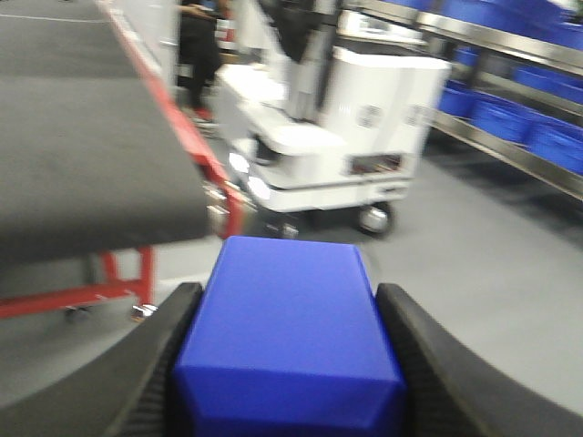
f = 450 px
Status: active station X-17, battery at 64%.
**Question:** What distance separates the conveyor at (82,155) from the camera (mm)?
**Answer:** Roughly 719 mm from the viewpoint.

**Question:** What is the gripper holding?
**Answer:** It is holding a blue, box-like object between its black fingers.

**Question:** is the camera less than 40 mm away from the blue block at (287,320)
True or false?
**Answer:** false

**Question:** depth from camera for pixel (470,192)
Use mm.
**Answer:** 2906 mm or so.

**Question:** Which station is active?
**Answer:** The active station is X-17.

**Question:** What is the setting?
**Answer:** It is an indoor, workshop-like space with a smooth grey floor.

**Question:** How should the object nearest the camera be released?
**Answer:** Lower it gently before opening.

